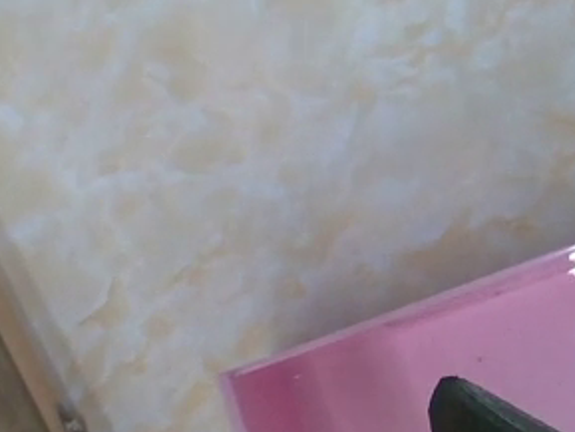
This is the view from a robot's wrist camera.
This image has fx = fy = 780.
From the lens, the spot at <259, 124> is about 34.1 centimeters away.
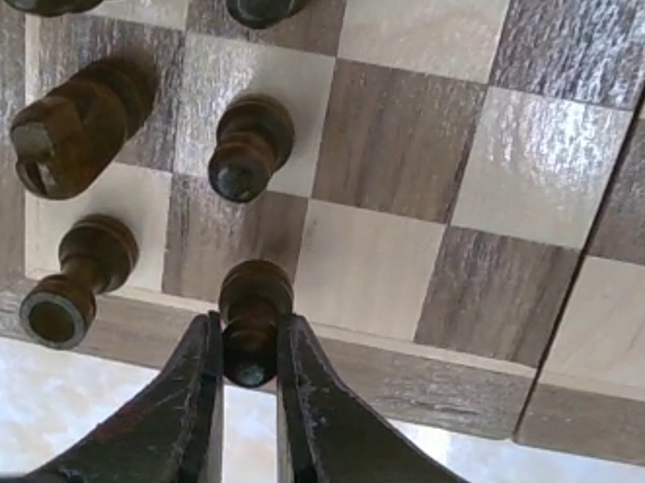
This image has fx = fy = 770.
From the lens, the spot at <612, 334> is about 17.3 centimeters away.
